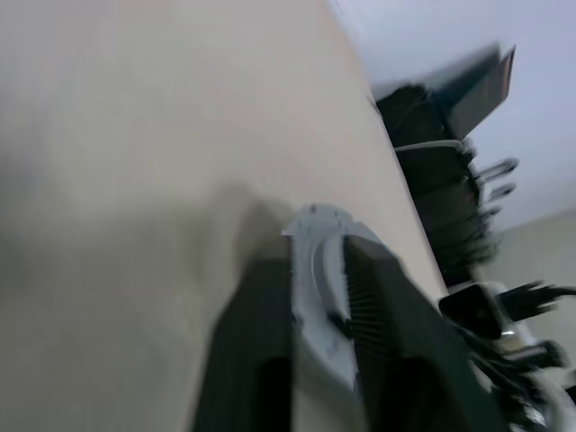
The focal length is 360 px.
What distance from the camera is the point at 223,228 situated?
0.167 metres

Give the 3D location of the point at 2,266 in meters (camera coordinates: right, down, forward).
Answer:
(-0.072, 0.013, 0.088)

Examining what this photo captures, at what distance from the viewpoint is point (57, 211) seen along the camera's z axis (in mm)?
104

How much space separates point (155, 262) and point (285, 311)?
0.251 ft

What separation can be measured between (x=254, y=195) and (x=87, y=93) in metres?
0.097

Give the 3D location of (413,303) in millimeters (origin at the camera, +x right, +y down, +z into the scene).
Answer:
(25, 17, 69)

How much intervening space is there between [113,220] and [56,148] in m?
0.028

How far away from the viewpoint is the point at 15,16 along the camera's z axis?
0.113 meters

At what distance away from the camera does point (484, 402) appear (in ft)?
0.185

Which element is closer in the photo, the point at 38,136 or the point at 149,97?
the point at 38,136

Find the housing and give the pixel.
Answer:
(317, 271)

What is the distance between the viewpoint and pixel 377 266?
3.06 inches

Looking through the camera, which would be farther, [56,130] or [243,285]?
[56,130]

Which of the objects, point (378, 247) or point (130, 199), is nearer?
point (378, 247)

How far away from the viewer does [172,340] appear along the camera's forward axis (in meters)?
0.122

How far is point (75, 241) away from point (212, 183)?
0.076 m

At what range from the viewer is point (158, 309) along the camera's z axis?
12.1 cm

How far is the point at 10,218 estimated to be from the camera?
0.304 feet
